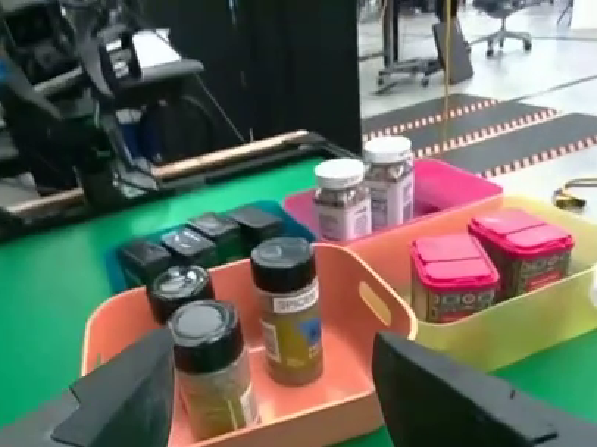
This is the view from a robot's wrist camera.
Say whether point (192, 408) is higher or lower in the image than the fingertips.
lower
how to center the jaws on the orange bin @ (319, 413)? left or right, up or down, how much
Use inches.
right by 1.6, down by 4.8
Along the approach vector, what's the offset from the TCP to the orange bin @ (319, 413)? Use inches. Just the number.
5.3
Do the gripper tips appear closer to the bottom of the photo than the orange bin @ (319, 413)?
no
